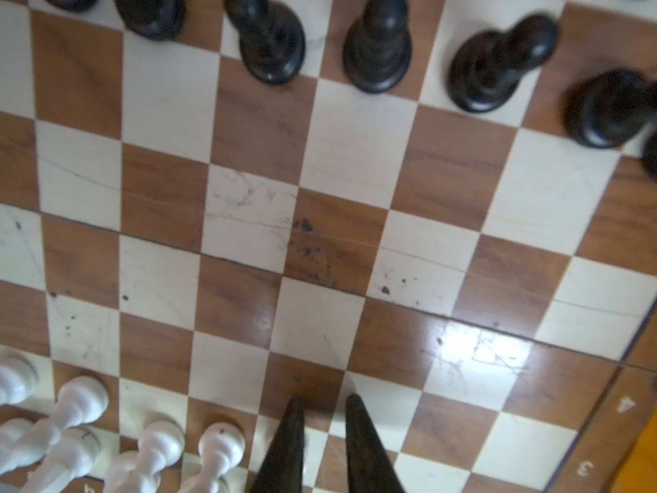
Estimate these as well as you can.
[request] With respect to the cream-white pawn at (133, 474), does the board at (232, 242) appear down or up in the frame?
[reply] up
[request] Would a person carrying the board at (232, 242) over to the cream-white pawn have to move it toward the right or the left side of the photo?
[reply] left
